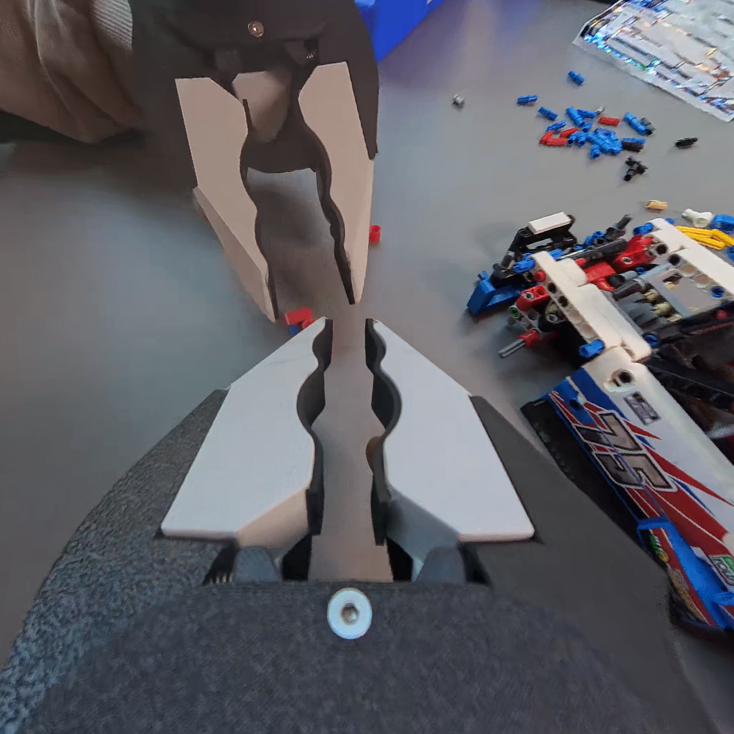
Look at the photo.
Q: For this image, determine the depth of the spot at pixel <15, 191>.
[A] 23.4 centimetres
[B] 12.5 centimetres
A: A
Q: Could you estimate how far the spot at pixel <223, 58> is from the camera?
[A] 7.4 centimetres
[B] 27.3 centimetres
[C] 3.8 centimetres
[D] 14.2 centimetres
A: D
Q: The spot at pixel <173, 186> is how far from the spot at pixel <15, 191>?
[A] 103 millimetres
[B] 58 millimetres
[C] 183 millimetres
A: A
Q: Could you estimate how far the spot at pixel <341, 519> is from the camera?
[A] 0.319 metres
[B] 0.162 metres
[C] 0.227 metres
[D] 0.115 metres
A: B
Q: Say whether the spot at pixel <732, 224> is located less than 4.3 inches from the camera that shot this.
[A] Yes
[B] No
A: B
